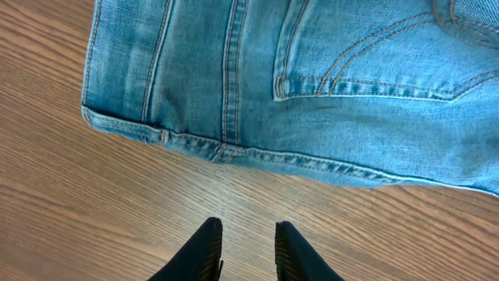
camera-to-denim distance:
7.2 inches
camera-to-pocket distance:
6.7 inches
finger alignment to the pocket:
3.0 inches right; 2.1 inches up
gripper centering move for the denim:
2.4 inches right; 0.9 inches up
